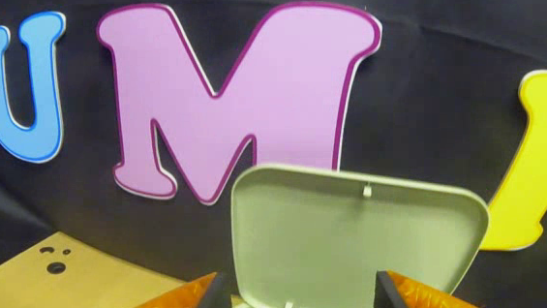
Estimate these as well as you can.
In terms of distance to the camera, between the surface at x=192, y=177 and the surface at x=318, y=303 the larger belongs to the surface at x=192, y=177.
Seen from the camera, the surface at x=295, y=6 lies at a depth of 11.1 in.
The z-distance from the camera to the surface at x=531, y=34 is 8.8 in.
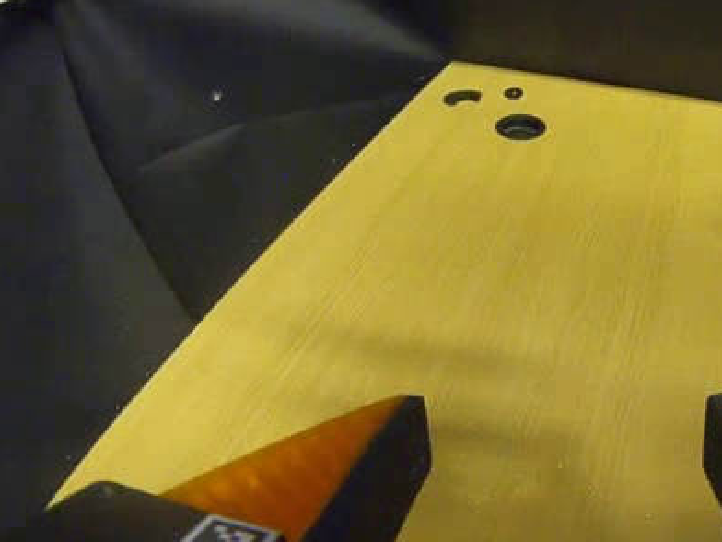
In terms of distance to the camera, between the surface at x=651, y=10 and the surface at x=446, y=399 the larger belongs to the surface at x=651, y=10.
Seen from the camera, the surface at x=619, y=142 lies at a depth of 22.2 in.
The z-distance from the camera to the surface at x=555, y=255 is 18.3 in.
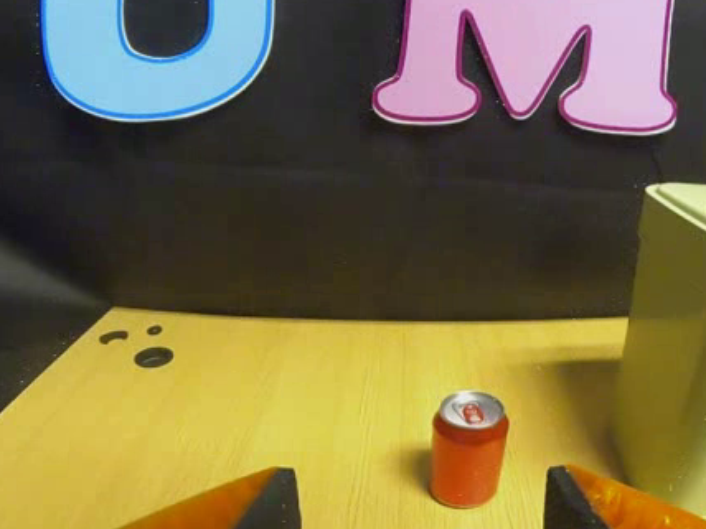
In terms of distance to the camera, between the surface at x=76, y=519 and the surface at x=304, y=276 the larger belongs to the surface at x=304, y=276.
Seen from the camera, the surface at x=614, y=368 lies at a depth of 23.7 in.
The z-distance from the camera to the surface at x=258, y=307 is 29.1 in.
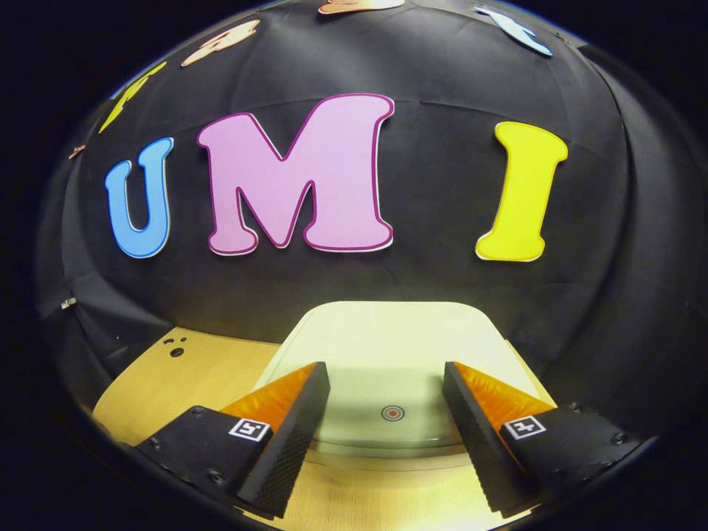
In terms of distance to the camera, between the surface at x=235, y=184 and the surface at x=450, y=132 the larger belongs to the surface at x=235, y=184.
Seen from the camera, the surface at x=267, y=130 lies at a depth of 12.3 in.
The z-distance from the camera to the surface at x=546, y=187 is 11.7 in.
